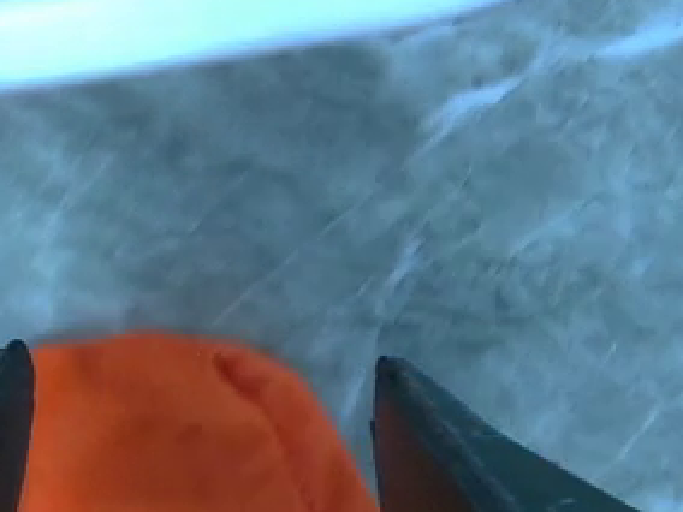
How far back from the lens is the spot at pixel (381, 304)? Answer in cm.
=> 19.2 centimeters
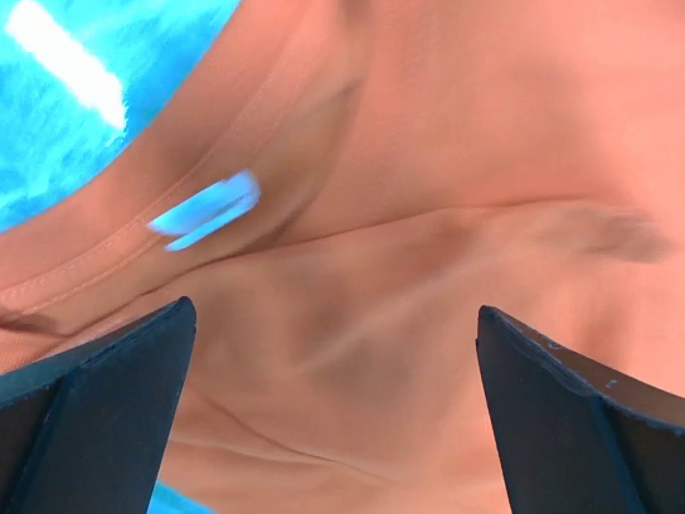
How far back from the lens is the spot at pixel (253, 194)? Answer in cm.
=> 16.7 centimeters
